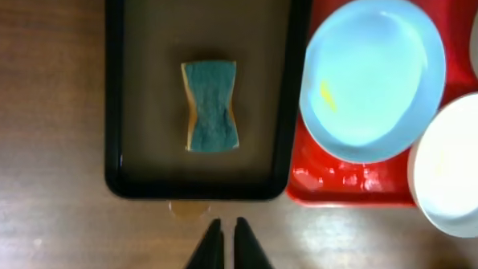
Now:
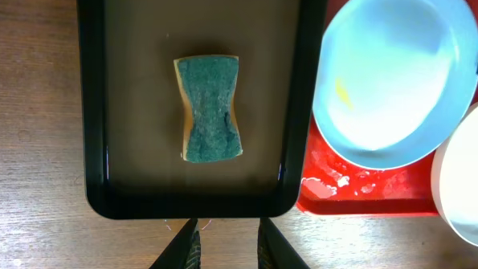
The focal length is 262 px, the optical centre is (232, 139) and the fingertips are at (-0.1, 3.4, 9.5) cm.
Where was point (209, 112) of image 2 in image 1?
[210, 108]
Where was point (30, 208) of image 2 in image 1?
[52, 192]
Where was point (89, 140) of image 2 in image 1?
[109, 131]
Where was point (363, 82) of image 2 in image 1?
[345, 85]
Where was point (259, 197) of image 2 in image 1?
[253, 186]
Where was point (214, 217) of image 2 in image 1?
[213, 202]
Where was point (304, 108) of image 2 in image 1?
[292, 105]
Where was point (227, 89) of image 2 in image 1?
[226, 89]
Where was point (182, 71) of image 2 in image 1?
[188, 74]
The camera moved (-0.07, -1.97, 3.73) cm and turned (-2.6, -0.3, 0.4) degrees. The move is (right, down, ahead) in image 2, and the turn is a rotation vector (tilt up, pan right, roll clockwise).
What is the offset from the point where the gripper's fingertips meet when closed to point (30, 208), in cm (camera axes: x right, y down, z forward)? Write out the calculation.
Same point in image 1: (52, 192)
Lens distortion: small
With the camera's turn undone = (52, 192) rotated by (2.6, 0.3, -0.4) degrees = (56, 181)
Parallax in y = 181 - 208 = -27 px
Pixels from centre = 181 - 139 = 42 px
Depth = (focal length * move down - pixels from centre * move ahead) / parallax = (262 * (-1.97) - 42 * 3.73) / (-27) = (-516.14 - 156.66) / (-27) = -672.8 / (-27) = 24.9 cm
Right of the camera ~ -19.4 cm
Down from the camera ~ 6.6 cm
Offset = (right, down, depth) - fingertips = (-19.4, 6.6, 24.9) - (-0.1, 3.4, 9.5) = (-19.3, 3.2, 15.4) cm
Would the fingertips close on that exact spot? no
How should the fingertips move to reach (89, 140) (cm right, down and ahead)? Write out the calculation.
Same point in image 1: (109, 131)
Lens distortion: small
With the camera's turn undone = (109, 131) rotated by (2.6, 0.3, -0.4) degrees = (110, 120)
Parallax in x = 110 - 89 = 21 px
Pixels from centre = 110 - 232 = -122 px
Depth = (focal length * move right - pixels from centre * move ahead) / parallax = (262 * (-0.07) - (-122) * 3.73) / 21 = (-18.34 - (-455.06)) / 21 = 436.72 / 21 = 20.8 cm
Right of the camera = (x - centre x) * depth / focal length = (89 - 232) * 20.8 / 262 = -11.4 cm
Down from the camera = (y - centre y) * depth / focal length = (140 - 139) * 20.8 / 262 = 0.1 cm
Offset = (right, down, depth) - fingertips = (-11.4, 0.1, 20.8) - (-0.1, 3.4, 9.5) = (-11.3, -3.3, 11.3) cm
Would the fingertips close on that exact spot? no
